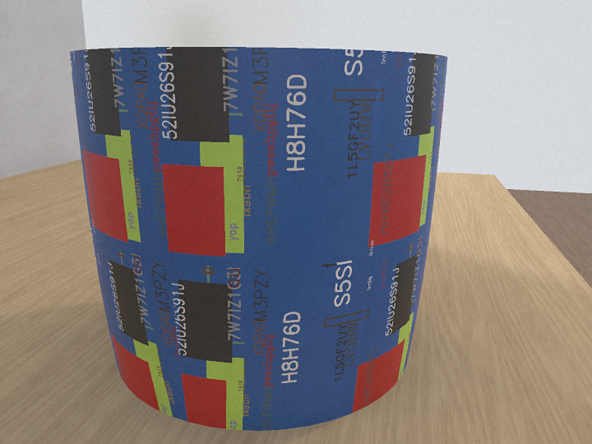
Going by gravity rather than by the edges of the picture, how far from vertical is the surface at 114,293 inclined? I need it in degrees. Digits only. 3
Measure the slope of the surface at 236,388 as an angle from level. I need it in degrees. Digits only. 84
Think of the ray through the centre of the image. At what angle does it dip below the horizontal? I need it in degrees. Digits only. 16
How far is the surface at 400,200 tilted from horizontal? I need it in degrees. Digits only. 89
